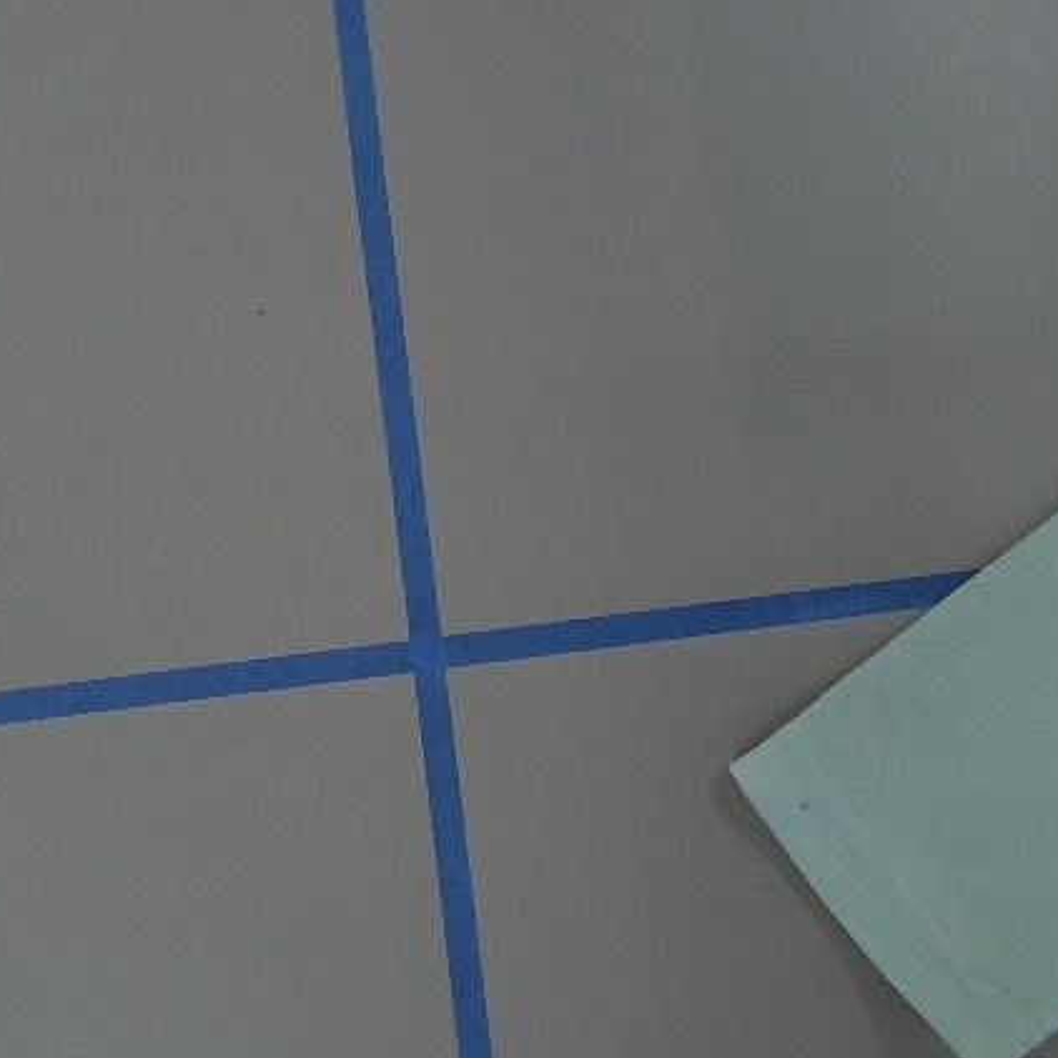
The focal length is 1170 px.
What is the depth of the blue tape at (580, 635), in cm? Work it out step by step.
Actual span: about 16.1 cm
Edges: (448, 651), (956, 588)
Apparent span = sqrt((956 - 448)^2 + (651 - 588)^2) = 512 px
Depth = focal length * actual span / apparent span = 1170 * 16.1 / 512 = 36.8 cm
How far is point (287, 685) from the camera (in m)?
0.360
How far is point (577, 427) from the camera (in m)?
0.369
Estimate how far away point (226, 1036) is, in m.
0.352
